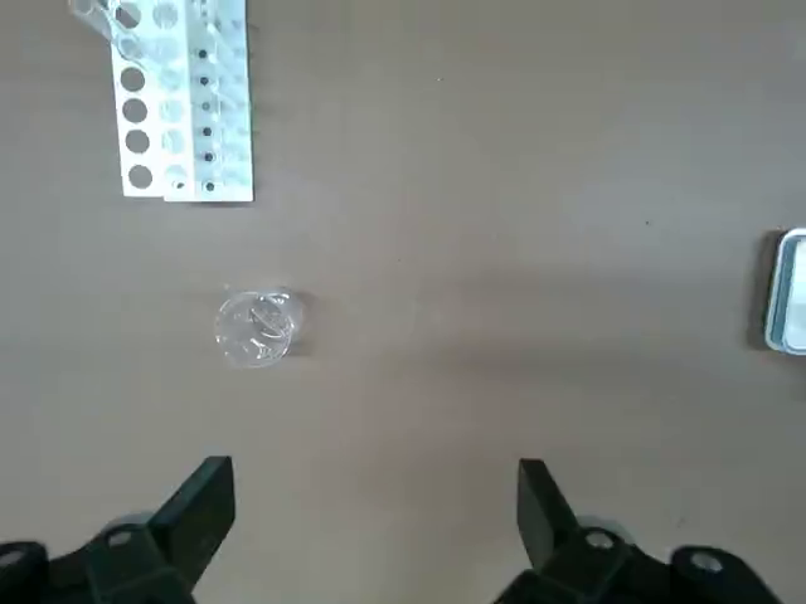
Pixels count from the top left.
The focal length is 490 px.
Please say whether the rack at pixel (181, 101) lies to the right of the robot's hand. Write 1 for yes and 0 for no.
Answer: 0
In this camera frame, is the rack above or below where the gripper is pointing, i.e. should it move up or down? Answer in a sentence.
Answer: In my own camera frame, to point at the rack I have to go up.
How far is the rack in front of your fingers, counting only the direction they point? Answer in a sentence.
Answer: The rack lies ahead of the gripper tips, along the gripper axis, by 328 millimeters.
